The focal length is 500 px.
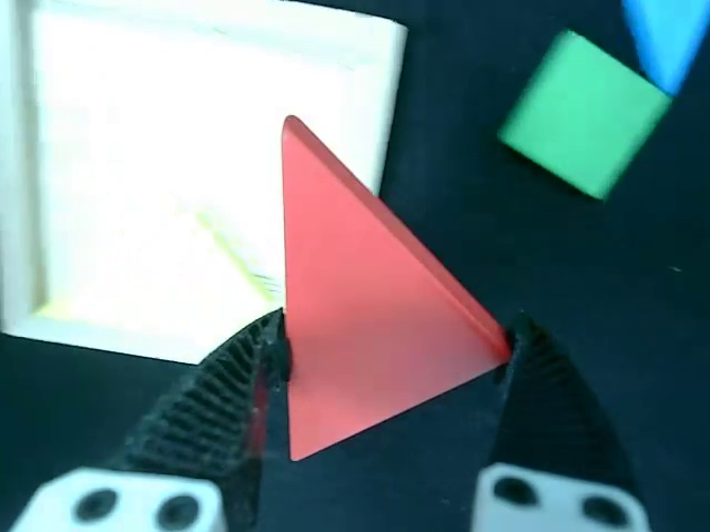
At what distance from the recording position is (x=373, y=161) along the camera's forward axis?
165 mm

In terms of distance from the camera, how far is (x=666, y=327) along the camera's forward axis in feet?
0.611

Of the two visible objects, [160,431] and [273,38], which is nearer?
[160,431]

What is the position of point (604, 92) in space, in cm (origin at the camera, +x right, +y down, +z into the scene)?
(7.7, -5.0, 15.2)

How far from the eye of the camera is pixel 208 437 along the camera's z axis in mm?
88

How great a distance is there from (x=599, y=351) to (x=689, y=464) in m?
0.070

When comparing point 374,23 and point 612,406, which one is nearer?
point 374,23

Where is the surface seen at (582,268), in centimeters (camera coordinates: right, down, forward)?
(8.3, 0.4, 17.9)

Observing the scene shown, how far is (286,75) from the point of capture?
15.7 centimetres

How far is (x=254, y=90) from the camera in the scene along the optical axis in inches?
6.23

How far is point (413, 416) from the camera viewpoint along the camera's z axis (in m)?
0.201

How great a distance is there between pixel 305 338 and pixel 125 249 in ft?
0.289

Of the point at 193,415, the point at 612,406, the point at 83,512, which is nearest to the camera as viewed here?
the point at 83,512

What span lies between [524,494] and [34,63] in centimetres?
17.5

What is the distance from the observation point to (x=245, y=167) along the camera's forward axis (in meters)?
0.166

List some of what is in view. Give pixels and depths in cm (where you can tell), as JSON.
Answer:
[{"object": "large red triangle", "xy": [355, 321]}, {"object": "green square", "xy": [582, 111], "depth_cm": 15.3}]

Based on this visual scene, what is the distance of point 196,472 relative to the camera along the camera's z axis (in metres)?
0.080

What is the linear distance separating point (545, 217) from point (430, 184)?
0.136 ft
